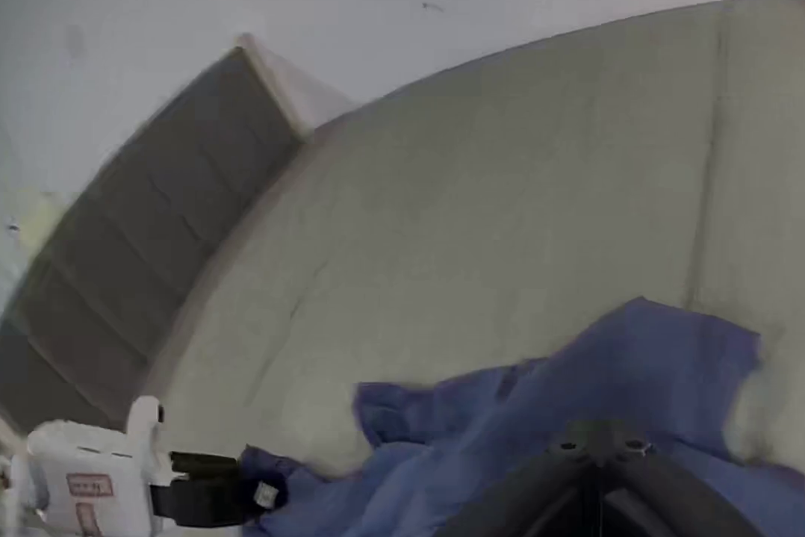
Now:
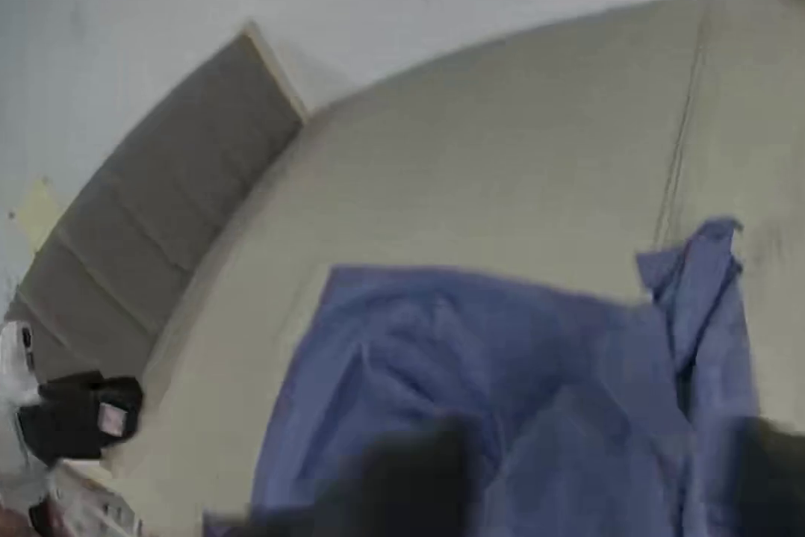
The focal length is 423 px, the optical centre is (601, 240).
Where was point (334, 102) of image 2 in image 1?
[332, 120]
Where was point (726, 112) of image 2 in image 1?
[762, 123]
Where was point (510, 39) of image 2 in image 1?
[516, 54]
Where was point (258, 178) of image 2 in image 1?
[252, 201]
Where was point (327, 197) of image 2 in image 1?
[319, 222]
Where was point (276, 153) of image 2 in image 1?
[272, 175]
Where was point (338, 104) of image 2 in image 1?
[337, 122]
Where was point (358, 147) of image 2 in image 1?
[354, 169]
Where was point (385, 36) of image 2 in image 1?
[385, 53]
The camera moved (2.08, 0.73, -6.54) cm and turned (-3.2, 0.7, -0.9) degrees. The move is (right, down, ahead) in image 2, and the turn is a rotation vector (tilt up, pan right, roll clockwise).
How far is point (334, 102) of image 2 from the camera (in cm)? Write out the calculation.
Same point in image 1: (332, 120)
Lens distortion: too large to triangulate
Depth ~ 110.0 cm
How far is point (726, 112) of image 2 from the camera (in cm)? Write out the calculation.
Same point in image 1: (762, 123)
Lens distortion: too large to triangulate
Depth ~ 51.1 cm
